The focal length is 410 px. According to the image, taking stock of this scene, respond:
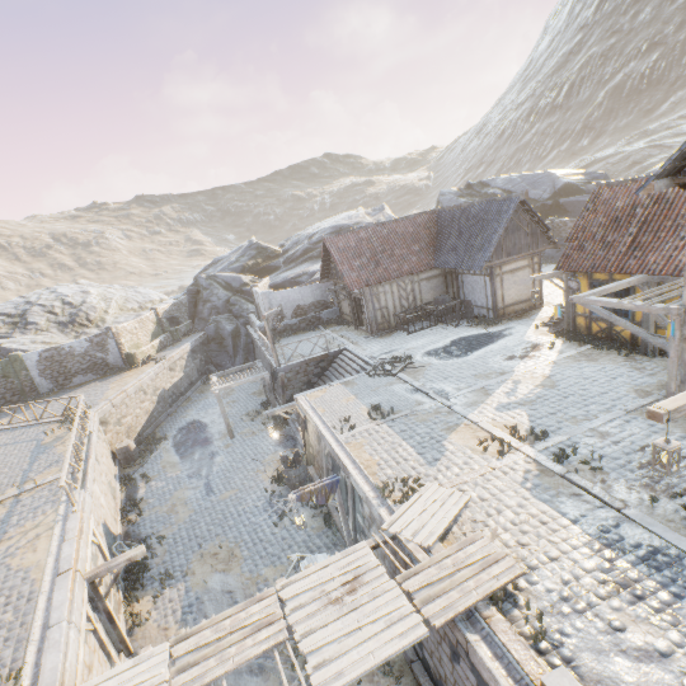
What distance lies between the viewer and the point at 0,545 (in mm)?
11453

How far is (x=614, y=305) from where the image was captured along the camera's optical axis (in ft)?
40.5

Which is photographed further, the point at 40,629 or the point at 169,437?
the point at 169,437

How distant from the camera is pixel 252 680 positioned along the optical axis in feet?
31.6

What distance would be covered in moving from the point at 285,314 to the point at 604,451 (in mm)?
21998

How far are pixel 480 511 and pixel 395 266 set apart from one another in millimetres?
17090

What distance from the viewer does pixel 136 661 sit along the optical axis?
22.6 feet

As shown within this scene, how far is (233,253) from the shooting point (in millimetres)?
44920

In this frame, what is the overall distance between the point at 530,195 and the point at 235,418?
31.1 meters

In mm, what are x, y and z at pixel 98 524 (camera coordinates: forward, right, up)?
(13616, -8602, -6361)

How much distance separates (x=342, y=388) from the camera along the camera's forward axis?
1769 cm

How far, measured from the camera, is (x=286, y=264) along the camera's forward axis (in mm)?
42818

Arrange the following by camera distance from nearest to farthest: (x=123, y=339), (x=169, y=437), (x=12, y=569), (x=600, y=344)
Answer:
(x=12, y=569) < (x=600, y=344) < (x=169, y=437) < (x=123, y=339)

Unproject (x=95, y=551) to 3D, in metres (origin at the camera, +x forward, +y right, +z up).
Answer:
(12.12, -7.77, -6.56)

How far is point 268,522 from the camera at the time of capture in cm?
1508

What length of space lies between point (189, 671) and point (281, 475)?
11043 mm

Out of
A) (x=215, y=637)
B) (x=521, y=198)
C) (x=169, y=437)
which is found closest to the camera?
(x=215, y=637)

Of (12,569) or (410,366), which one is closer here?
(12,569)

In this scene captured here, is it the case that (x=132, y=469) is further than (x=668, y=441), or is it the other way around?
(x=132, y=469)

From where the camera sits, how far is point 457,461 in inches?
438

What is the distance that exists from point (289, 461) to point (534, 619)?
12084 mm

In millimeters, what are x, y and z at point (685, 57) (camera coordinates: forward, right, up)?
(77865, 60878, 50700)

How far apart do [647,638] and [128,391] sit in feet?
82.6
